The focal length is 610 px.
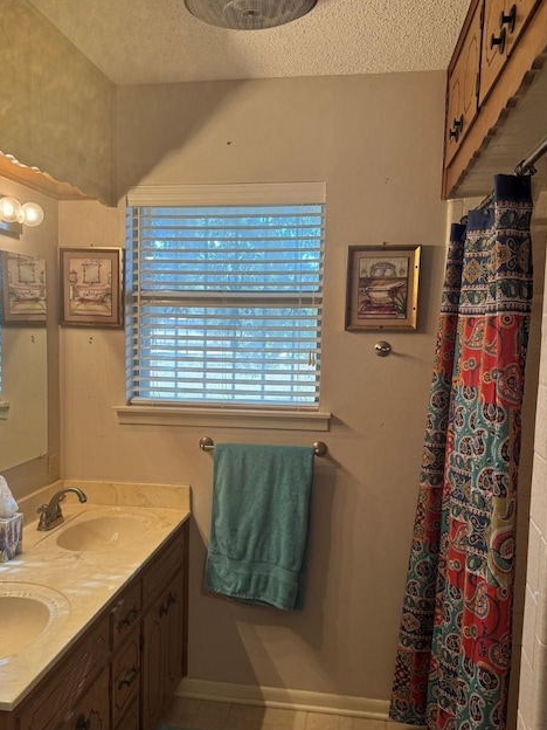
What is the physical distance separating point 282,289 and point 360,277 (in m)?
0.32

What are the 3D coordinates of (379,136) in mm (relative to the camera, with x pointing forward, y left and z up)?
(2392, -399, 868)

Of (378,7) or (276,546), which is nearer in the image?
(378,7)

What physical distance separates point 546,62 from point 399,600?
197 cm

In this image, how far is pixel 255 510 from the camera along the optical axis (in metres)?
2.44

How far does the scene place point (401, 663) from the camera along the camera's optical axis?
2.31 meters

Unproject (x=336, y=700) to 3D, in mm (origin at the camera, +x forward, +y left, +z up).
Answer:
(2513, -257, -1387)

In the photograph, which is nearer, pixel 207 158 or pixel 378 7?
pixel 378 7

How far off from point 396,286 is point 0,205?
57.5 inches

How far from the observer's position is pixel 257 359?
2.53m

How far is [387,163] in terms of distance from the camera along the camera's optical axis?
2.39 meters

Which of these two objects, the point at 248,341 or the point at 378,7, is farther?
the point at 248,341

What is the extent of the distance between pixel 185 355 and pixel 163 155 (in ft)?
2.68

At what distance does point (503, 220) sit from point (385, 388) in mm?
955

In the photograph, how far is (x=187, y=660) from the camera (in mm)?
2579

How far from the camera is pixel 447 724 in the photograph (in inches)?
76.1

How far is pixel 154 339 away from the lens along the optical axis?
8.46 feet

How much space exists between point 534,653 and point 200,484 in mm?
1621

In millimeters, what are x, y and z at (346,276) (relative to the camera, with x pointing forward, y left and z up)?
(2423, -282, 342)

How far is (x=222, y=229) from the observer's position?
2.51 meters

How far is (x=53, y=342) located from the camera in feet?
8.23
